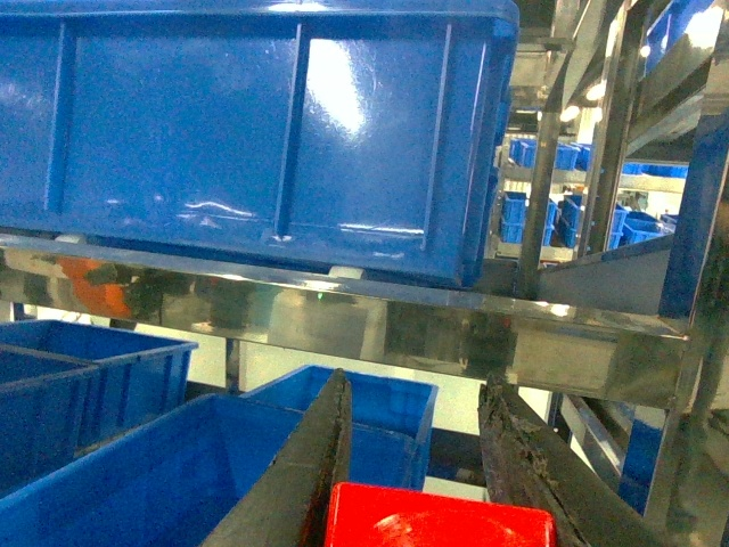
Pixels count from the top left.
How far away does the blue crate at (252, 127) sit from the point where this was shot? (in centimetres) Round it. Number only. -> 32
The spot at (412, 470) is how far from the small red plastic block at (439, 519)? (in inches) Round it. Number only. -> 23
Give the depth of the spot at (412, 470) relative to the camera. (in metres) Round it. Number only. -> 0.61
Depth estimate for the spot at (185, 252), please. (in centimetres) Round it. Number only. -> 34
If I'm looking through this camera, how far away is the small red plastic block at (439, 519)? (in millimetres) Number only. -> 58
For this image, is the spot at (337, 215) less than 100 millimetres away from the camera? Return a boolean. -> false
